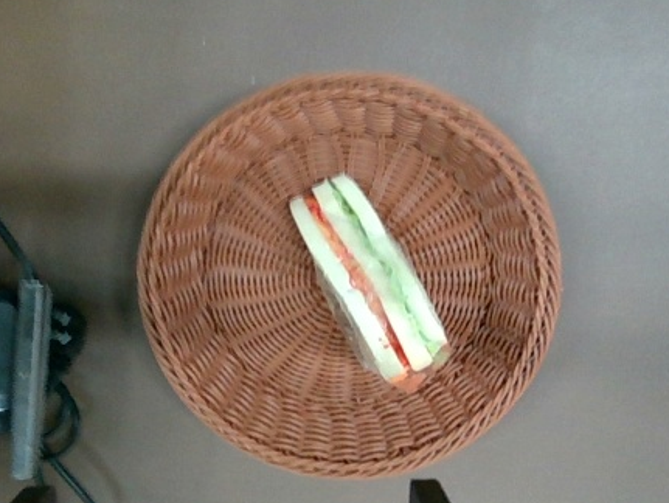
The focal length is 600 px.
Is a sandwich visible? Yes or no?

Yes

How far away does the basket seen at (210, 356) sit from the point where this was shot in millimetres? Leave out the unit. Don't guess: give "missing" if it isn't shown.

460

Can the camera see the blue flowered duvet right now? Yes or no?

No

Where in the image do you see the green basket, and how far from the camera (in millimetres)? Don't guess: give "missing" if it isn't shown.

missing

